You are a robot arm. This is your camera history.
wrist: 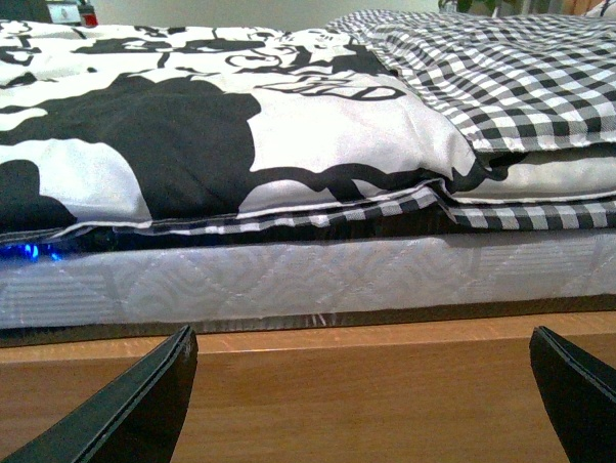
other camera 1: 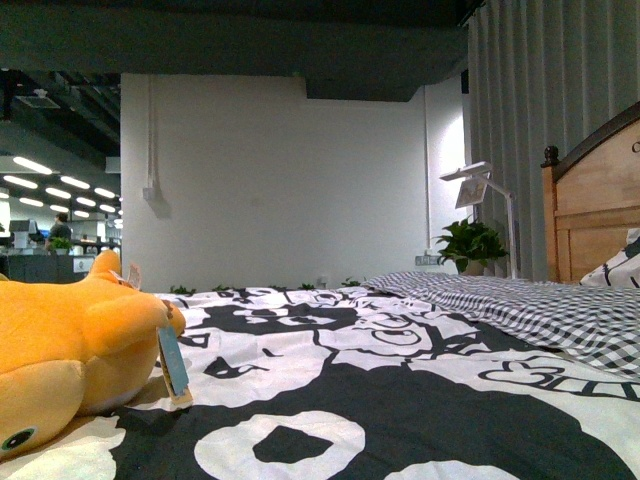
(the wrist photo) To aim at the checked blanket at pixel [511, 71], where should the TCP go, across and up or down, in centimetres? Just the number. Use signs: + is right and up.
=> [+13.9, +3.2]
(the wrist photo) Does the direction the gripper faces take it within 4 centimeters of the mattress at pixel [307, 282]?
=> No.
